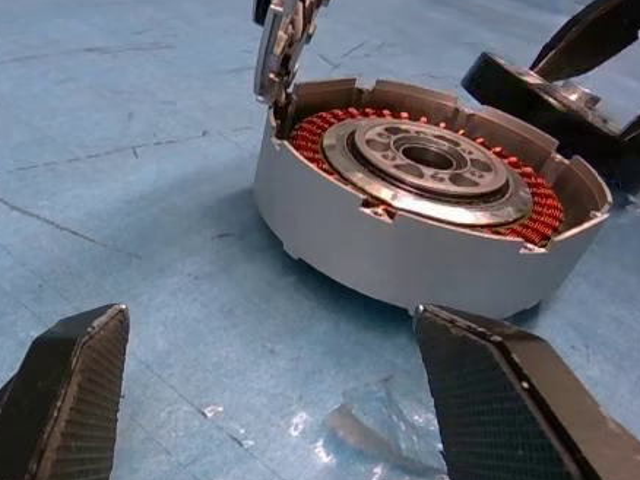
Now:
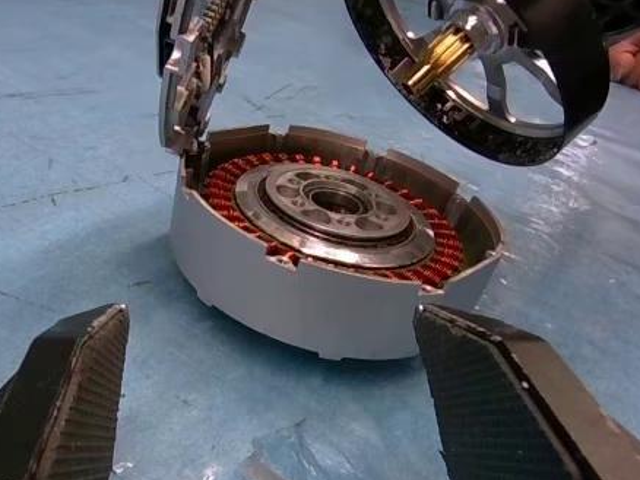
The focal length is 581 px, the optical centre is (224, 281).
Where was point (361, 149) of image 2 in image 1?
[451, 106]
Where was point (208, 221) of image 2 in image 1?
[300, 171]
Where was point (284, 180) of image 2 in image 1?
[373, 134]
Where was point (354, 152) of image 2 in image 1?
[443, 108]
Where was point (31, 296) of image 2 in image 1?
[118, 244]
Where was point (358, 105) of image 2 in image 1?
[440, 64]
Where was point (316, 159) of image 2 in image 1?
[404, 115]
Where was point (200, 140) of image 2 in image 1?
[288, 92]
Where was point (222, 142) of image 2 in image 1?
[309, 94]
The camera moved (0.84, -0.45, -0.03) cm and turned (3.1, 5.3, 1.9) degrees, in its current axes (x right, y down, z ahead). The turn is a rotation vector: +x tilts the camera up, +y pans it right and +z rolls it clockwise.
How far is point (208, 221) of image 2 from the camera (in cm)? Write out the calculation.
Match in image 1: (300, 171)
Lens distortion: small
Without the rotation = (300, 171) rotated by (-3.1, -5.3, -1.9) degrees = (242, 202)
Parallax in x = 242 - 208 = 34 px
Pixels from centre = 242 - 224 = 18 px
Depth = (focal length * move right - pixels from centre * move ahead) / parallax = (581 * 0.84 - 18 * (-0.03)) / 34 = (488.04 - (-0.54)) / 34 = 488.58 / 34 = 14.4 cm
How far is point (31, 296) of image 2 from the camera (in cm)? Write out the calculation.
Match in image 1: (118, 244)
Lens distortion: small
Without the rotation = (118, 244) rotated by (-3.1, -5.3, -1.9) degrees = (61, 280)
Parallax in x = 61 - 31 = 30 px
Pixels from centre = 61 - 224 = -163 px
Depth = (focal length * move right - pixels from centre * move ahead) / parallax = (581 * 0.84 - (-163) * (-0.03)) / 30 = (488.04 - 4.89) / 30 = 483.15 / 30 = 16.1 cm
